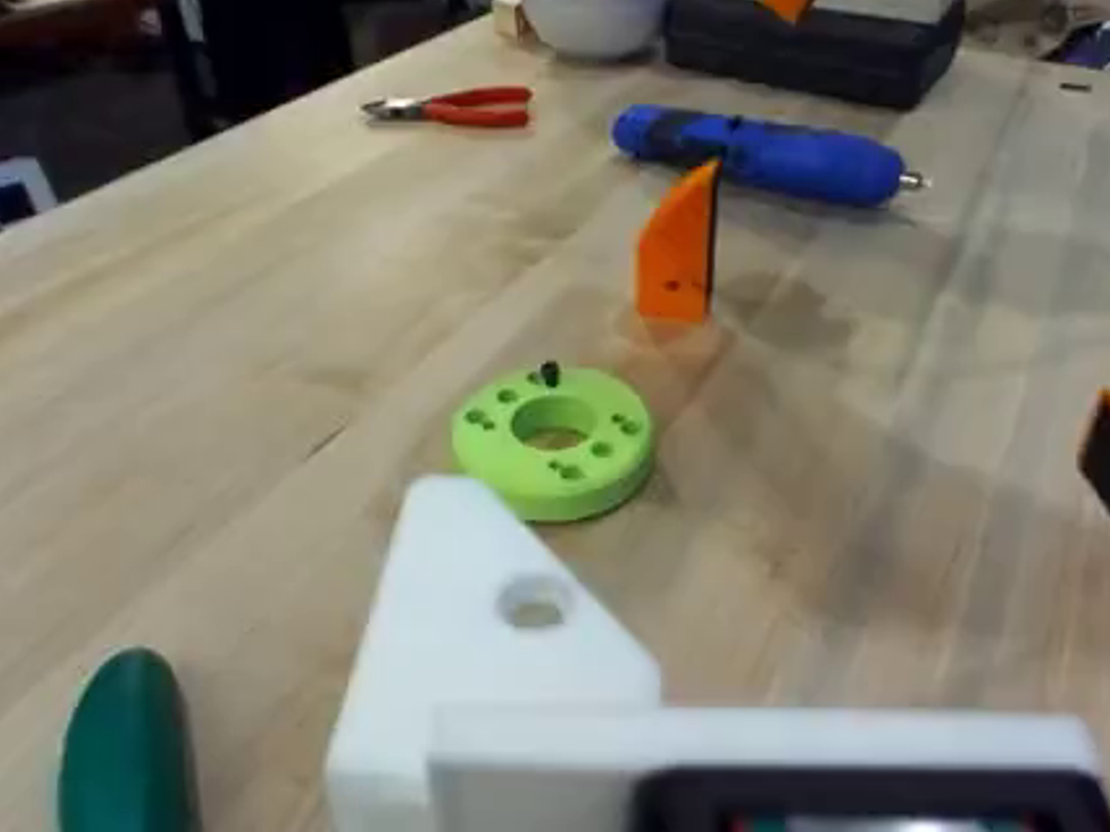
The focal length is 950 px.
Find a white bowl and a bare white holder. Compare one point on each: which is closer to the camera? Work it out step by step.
White bowl: pixel (596, 1), depth ≈ 80.2 cm
Bare white holder: pixel (490, 651), depth ≈ 12.7 cm
Compare the depths: 12.7 < 80.2
Closer: bare white holder
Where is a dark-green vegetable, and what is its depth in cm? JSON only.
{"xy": [126, 742], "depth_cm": 28.0}
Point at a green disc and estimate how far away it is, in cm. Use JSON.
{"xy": [552, 438], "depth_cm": 43.4}
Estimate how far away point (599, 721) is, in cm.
10.5
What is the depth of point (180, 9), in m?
2.619
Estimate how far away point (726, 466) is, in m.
0.427
